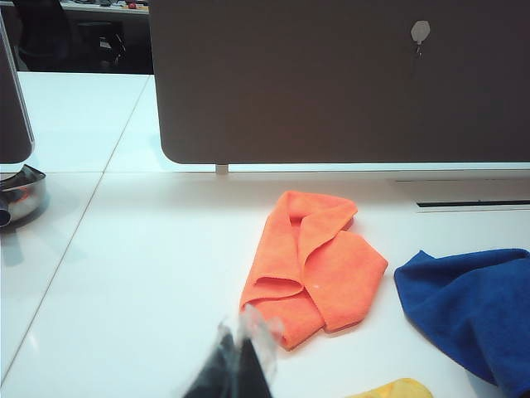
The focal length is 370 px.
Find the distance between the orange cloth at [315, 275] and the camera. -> 43.8 cm
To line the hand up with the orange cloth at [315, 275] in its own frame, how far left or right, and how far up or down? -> 5.8 cm to the right, 21.0 cm down
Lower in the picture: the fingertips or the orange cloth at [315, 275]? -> the fingertips
